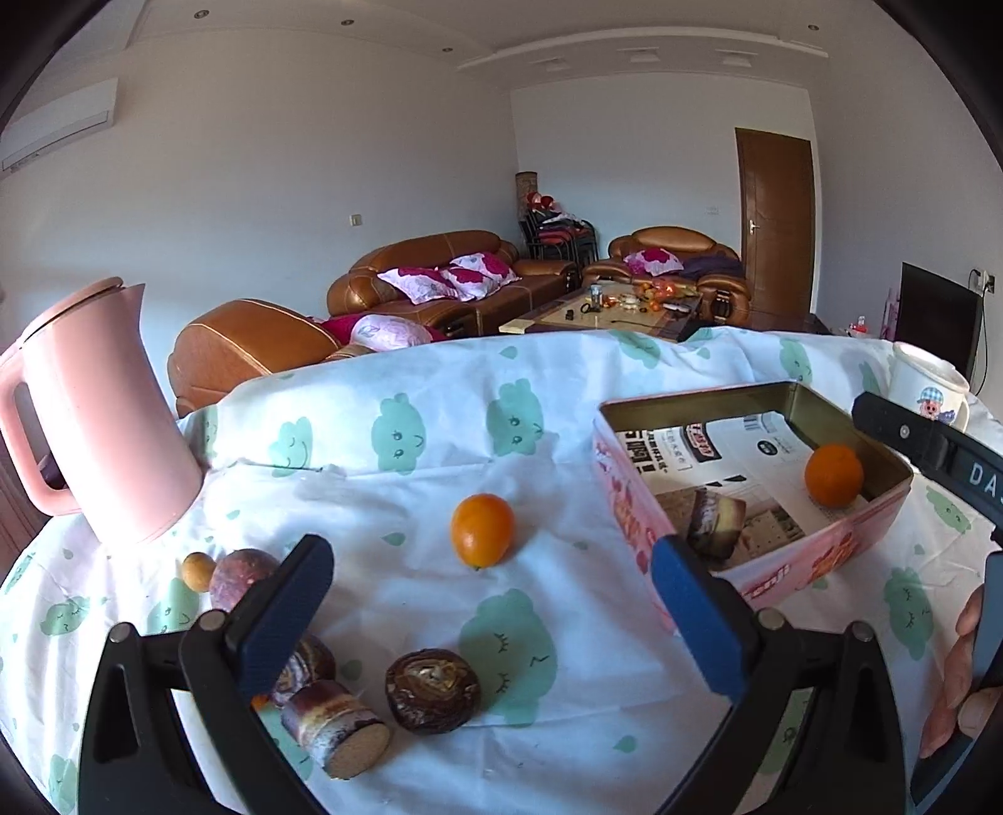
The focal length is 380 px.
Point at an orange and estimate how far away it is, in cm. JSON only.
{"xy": [482, 527], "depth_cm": 19.1}
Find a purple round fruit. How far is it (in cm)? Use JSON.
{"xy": [242, 567], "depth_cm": 14.5}
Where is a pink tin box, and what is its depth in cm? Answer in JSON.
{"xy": [775, 575], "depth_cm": 12.6}
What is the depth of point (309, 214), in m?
2.079
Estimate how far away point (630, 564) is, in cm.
18.7
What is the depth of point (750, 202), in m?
2.820
